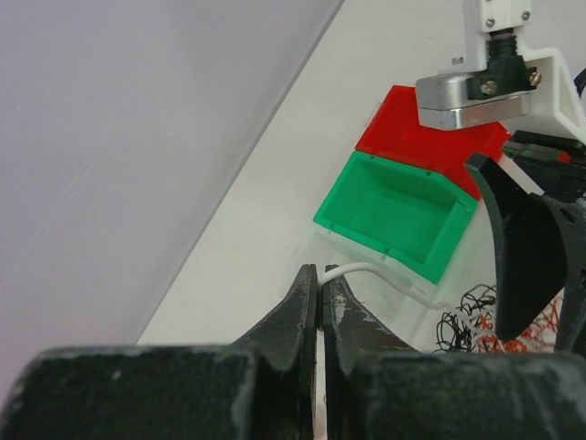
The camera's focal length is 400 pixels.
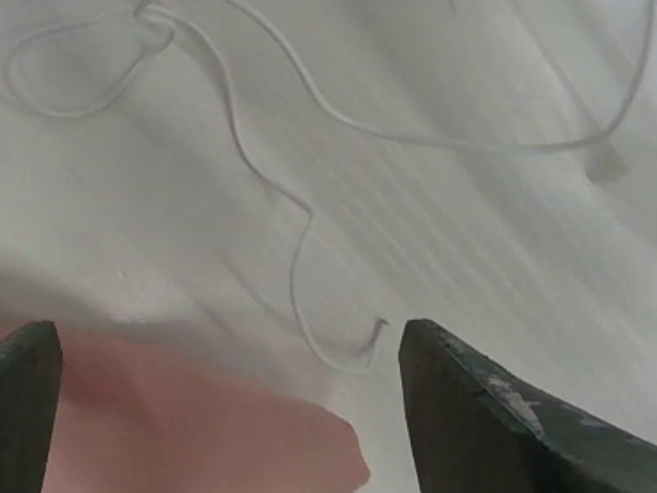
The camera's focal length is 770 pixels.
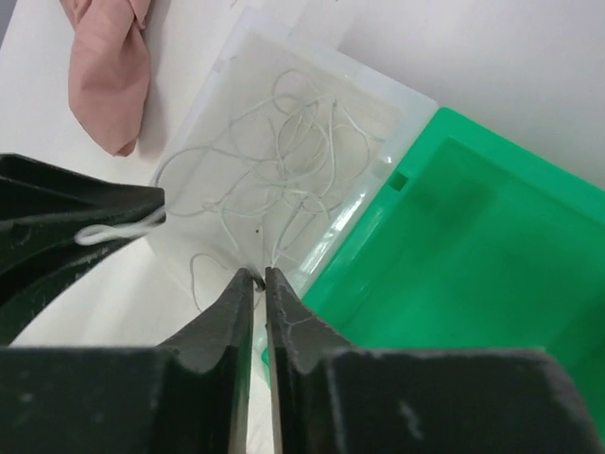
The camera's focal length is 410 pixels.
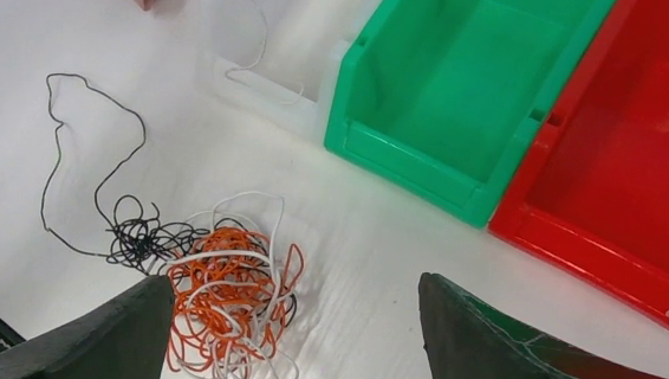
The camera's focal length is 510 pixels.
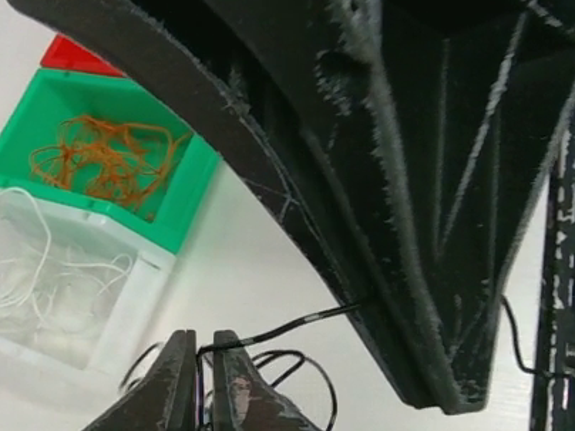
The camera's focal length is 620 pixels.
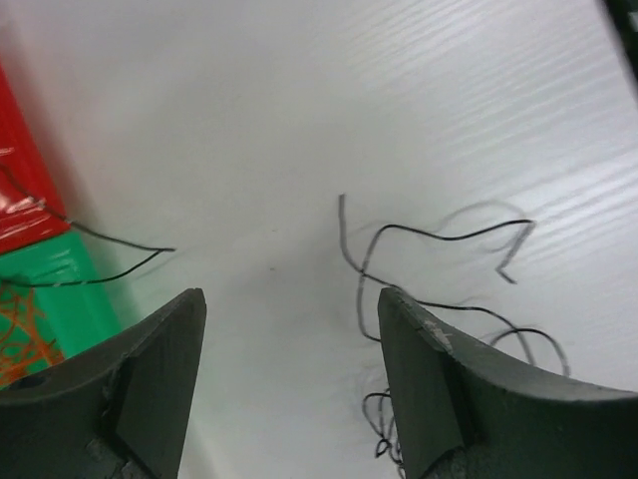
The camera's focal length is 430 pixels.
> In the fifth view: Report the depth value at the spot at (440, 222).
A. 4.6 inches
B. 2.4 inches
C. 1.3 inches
A.
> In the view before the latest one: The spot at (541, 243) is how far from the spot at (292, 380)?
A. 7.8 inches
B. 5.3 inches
A.
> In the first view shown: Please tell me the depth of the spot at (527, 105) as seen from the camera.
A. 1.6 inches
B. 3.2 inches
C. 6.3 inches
C.
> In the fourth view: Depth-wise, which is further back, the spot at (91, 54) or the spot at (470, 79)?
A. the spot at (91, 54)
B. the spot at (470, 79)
A.
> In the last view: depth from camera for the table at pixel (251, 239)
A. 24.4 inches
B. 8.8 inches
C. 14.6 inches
B.
